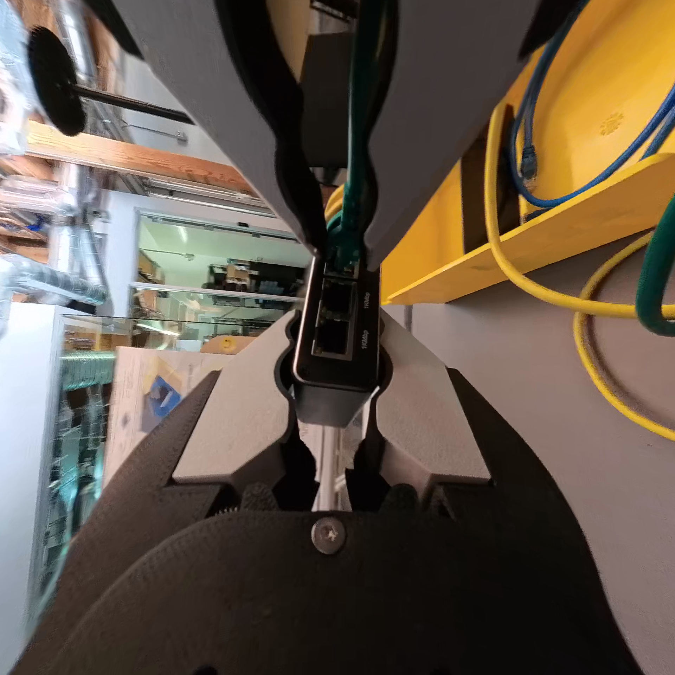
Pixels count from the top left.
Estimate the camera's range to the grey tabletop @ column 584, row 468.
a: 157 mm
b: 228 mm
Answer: b
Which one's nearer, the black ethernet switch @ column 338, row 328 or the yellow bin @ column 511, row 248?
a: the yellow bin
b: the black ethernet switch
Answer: b
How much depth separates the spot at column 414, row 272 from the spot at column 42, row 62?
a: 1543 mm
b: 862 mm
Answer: b
